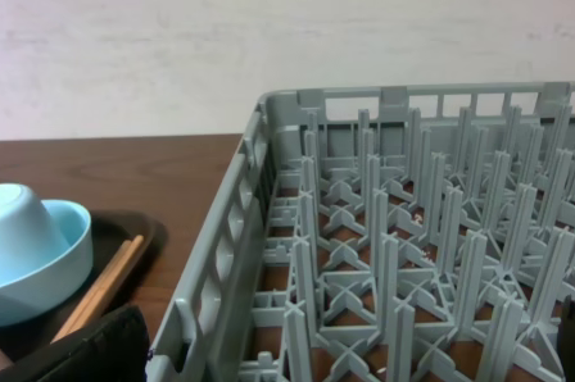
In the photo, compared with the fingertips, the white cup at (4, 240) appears higher.
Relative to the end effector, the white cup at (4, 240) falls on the left.
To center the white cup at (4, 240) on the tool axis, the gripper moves 23.6 centimeters to the left and 8.0 centimeters down.
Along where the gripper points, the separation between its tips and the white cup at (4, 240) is 17.0 centimeters.
